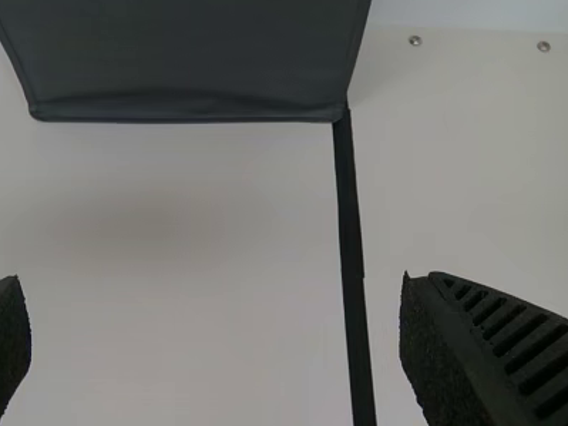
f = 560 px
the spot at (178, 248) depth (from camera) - 46.9 centimeters.
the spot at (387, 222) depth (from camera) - 50.0 centimeters.
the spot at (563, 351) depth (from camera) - 8.4 centimeters.
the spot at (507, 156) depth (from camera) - 54.8 centimeters.
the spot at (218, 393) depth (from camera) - 41.3 centimeters.
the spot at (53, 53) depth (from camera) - 45.7 centimeters.
